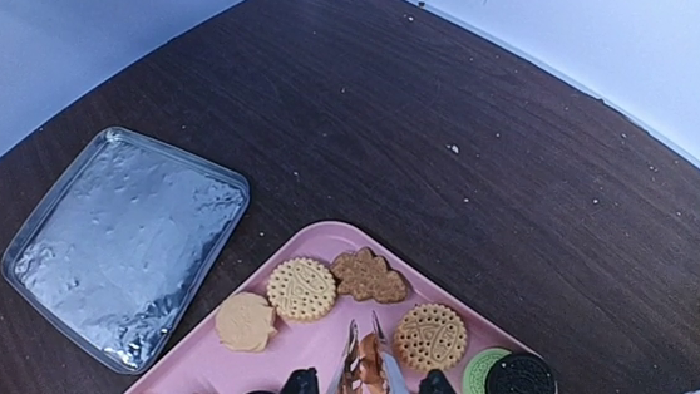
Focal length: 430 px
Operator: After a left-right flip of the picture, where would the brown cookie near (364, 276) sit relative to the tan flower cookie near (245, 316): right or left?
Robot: left
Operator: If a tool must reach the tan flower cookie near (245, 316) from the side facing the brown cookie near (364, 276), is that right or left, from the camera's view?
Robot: right
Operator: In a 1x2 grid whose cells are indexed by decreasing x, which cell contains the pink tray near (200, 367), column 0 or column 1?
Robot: column 1
